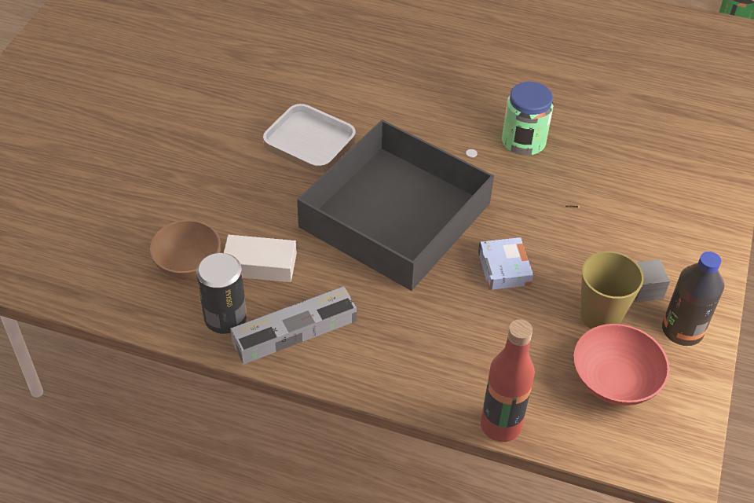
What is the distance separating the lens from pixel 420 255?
167.9 cm

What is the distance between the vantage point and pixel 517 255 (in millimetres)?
1736

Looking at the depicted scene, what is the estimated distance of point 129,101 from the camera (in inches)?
78.53

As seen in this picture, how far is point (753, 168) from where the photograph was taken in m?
1.917

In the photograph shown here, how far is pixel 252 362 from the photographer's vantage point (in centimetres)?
162.3

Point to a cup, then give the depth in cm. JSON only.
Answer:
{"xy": [611, 282], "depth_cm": 168.2}

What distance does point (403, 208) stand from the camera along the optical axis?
72.07 inches

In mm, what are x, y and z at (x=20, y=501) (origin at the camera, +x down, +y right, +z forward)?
(551, -786, 2384)

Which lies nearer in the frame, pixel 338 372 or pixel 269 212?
pixel 338 372

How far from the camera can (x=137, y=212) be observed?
1815mm

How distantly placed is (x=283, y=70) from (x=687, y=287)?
0.891 m

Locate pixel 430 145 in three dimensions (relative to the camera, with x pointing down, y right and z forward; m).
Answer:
(-0.180, 0.090, 1.840)

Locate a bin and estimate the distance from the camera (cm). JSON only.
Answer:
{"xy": [395, 203], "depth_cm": 183.9}

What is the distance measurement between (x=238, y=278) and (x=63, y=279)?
0.328 metres

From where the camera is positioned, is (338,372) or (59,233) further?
(59,233)

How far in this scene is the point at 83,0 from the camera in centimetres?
219.0

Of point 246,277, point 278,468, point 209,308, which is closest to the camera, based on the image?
point 209,308

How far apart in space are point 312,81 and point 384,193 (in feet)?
1.058

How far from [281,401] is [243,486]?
23.8 cm
